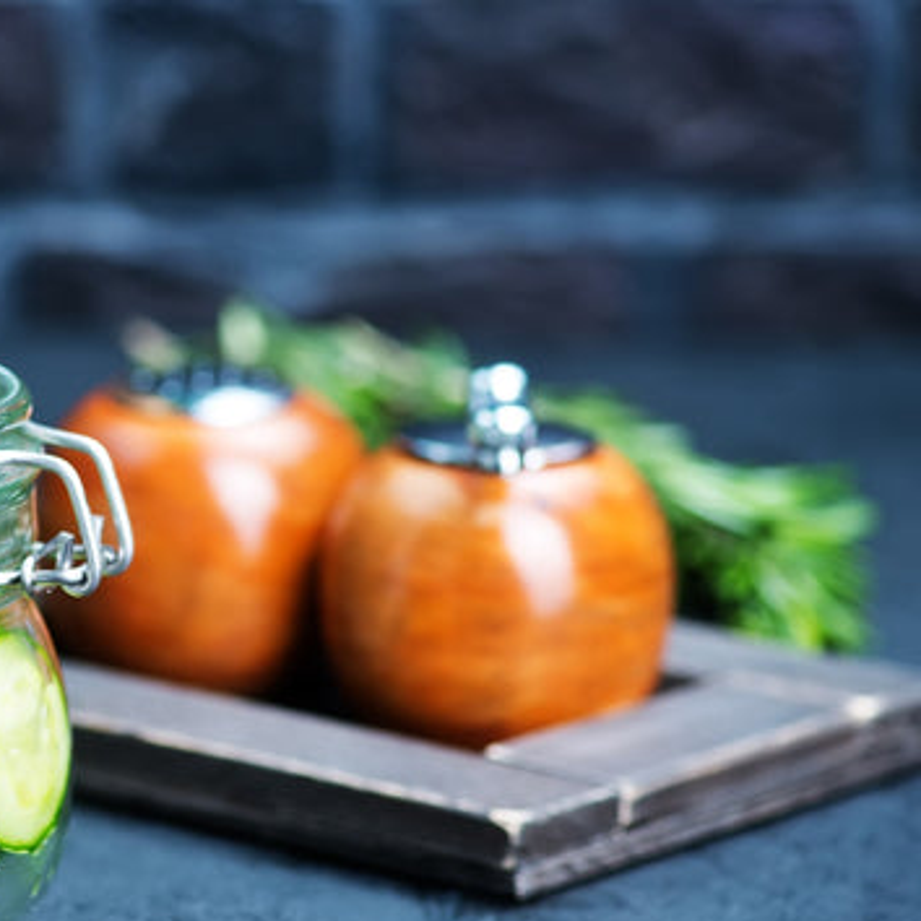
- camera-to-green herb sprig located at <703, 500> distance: 811 millimetres.
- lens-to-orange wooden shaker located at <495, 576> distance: 664 millimetres.
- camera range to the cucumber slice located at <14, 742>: 572 millimetres.
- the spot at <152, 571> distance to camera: 704 millimetres.
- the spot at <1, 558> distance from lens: 585 millimetres.
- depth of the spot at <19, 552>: 590 millimetres.
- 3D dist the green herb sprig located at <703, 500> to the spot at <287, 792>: 201 millimetres.
